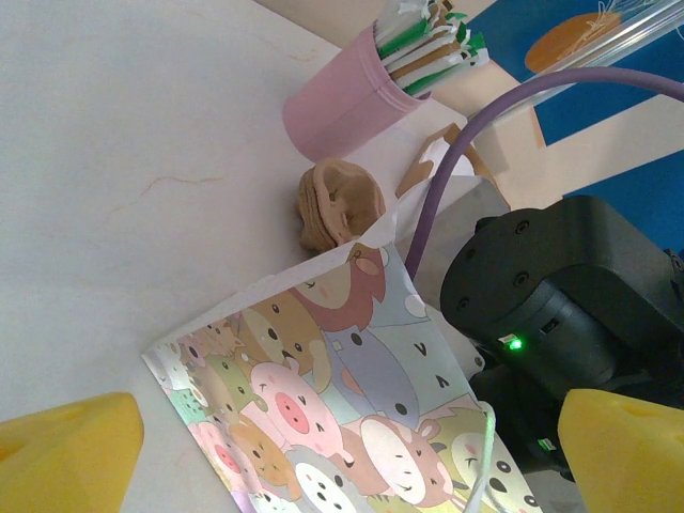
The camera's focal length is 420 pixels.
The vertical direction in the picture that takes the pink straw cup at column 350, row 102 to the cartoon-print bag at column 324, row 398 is down.
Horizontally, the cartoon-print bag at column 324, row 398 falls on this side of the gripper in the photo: left
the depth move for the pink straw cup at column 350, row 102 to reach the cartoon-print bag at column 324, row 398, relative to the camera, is closer
